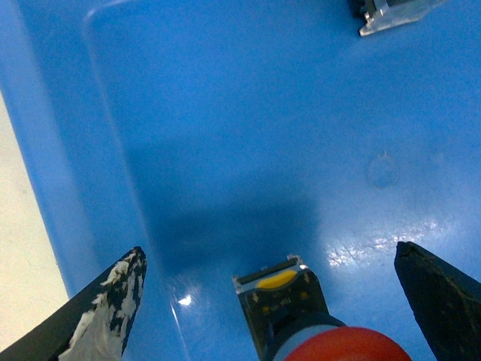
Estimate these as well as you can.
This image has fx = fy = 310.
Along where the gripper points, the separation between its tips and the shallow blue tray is 0.057 m.
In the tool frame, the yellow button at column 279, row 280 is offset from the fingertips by 0.003 m right, 0.012 m down and 0.000 m forward.
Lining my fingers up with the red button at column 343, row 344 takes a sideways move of 0.013 m right.
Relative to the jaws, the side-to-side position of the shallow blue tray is 0.017 m left.
